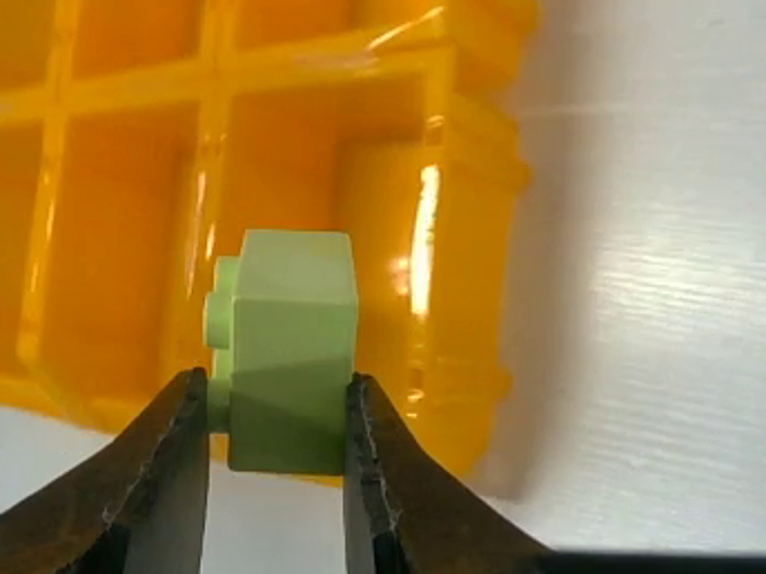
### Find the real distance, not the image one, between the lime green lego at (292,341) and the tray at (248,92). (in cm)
26.7 centimeters

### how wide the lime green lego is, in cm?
2.2 centimeters

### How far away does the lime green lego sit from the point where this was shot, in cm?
13.1 centimeters

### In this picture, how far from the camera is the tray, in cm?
38.1 centimeters

